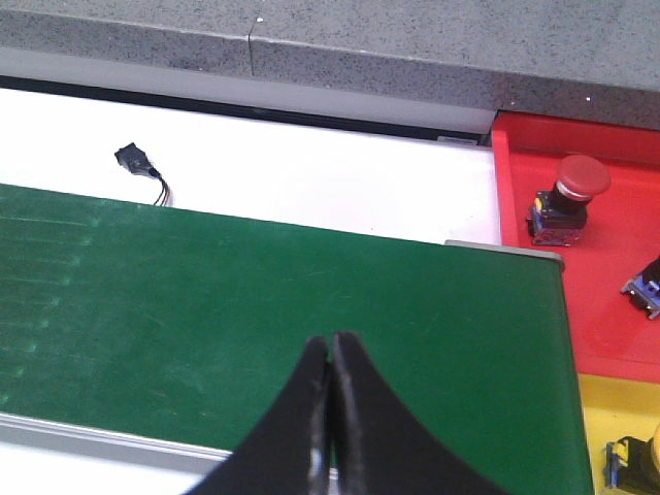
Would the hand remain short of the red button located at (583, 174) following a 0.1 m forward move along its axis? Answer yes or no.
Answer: Yes.
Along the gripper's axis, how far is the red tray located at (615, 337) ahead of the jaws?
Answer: 21.6 cm.
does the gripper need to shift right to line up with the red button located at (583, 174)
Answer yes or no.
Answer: Yes.
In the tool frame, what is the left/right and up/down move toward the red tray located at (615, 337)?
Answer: Right: 20.5 cm, down: 12.6 cm.
